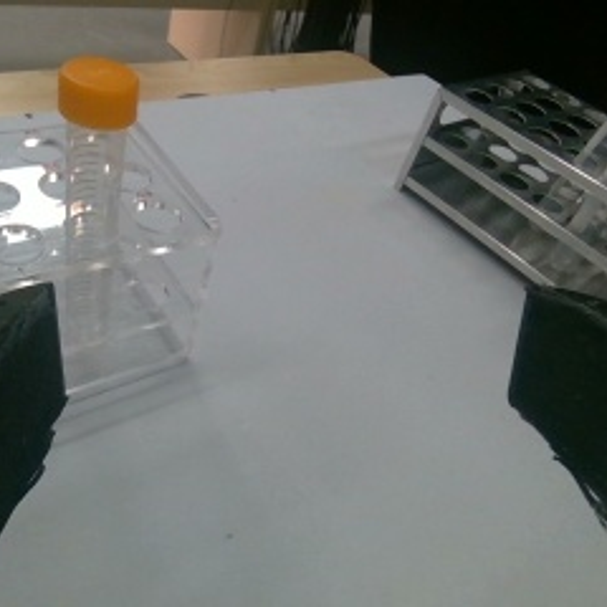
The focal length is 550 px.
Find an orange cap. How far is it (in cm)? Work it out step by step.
Position in the image: (97, 82)
Opposite edges: (59, 93), (137, 93)
Size in the image = 137 - 59 = 78 px
True size ≈ 2.0 cm
Depth = focal length × true size / size in the image = 550 × 2.0 / 78 = 14.1 cm
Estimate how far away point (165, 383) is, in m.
0.226
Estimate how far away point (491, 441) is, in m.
0.239
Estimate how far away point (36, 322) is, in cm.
8.8
